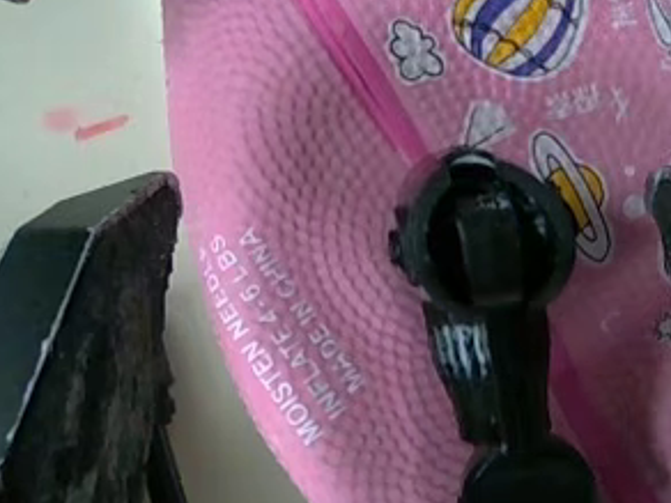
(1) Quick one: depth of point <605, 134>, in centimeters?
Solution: About 12.3 centimeters from the camera.
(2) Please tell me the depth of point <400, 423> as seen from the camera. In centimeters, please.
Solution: It's about 12.6 centimeters away.
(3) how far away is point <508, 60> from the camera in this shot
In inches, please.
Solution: 4.8 inches from the camera.
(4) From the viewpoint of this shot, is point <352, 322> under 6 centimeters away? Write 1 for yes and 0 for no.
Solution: 0
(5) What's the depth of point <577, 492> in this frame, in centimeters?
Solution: 10.7 centimeters, roughly.
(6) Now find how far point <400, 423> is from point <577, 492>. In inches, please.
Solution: Roughly 1.1 inches.
